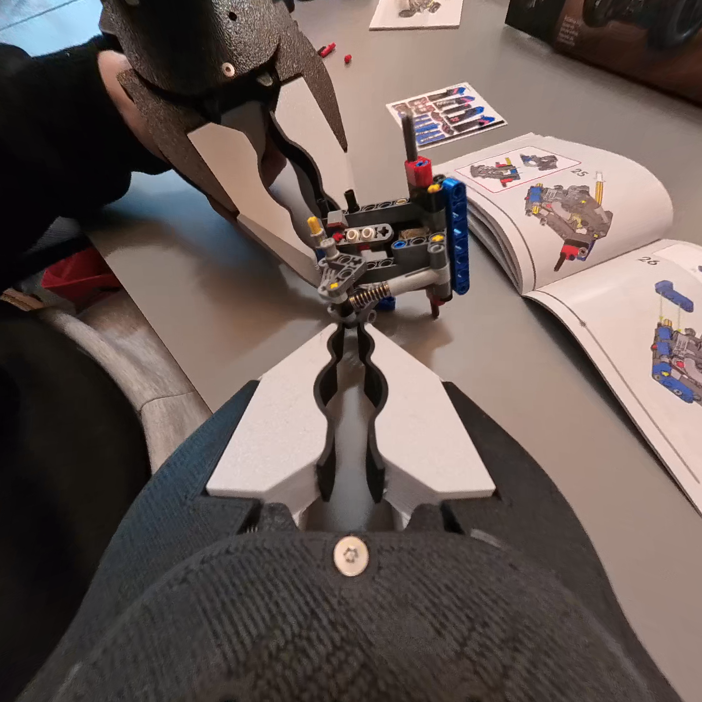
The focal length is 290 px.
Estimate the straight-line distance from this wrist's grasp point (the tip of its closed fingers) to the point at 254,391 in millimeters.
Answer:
74

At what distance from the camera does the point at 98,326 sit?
0.939 feet

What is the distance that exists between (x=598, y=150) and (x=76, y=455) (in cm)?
39.7

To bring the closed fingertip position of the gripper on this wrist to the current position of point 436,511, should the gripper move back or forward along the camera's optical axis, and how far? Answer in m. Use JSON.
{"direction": "back", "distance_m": 0.094}

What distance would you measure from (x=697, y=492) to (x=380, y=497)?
14.1 centimetres

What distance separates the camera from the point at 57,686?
40mm

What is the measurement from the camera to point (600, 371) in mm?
151

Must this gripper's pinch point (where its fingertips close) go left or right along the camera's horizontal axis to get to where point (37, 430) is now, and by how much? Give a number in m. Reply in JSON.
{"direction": "left", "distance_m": 0.189}

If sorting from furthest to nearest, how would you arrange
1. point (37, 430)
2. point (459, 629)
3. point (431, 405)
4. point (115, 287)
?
1. point (115, 287)
2. point (37, 430)
3. point (431, 405)
4. point (459, 629)

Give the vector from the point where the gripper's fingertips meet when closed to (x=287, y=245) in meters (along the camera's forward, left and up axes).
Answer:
(0.007, 0.035, 0.043)

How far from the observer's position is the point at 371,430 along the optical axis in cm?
7.8

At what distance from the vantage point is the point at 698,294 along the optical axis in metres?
0.161

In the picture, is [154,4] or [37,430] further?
[37,430]

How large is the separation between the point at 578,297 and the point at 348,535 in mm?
186

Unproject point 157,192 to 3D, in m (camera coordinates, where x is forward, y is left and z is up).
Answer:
(0.259, 0.170, 0.139)

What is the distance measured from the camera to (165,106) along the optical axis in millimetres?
137

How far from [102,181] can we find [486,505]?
304 mm

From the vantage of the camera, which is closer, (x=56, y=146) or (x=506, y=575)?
(x=506, y=575)

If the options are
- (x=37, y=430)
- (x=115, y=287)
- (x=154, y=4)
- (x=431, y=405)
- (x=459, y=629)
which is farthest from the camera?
(x=115, y=287)

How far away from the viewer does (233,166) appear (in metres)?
0.147

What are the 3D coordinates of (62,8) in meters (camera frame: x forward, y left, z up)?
(0.478, 0.469, 0.557)

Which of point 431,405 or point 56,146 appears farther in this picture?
point 56,146

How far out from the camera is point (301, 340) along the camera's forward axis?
0.185 m

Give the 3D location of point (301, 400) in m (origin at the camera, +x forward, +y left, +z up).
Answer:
(0.087, 0.015, -0.015)

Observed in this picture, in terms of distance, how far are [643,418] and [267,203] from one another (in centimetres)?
21.6

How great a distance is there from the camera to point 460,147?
25.0cm

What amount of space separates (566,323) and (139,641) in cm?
19.7
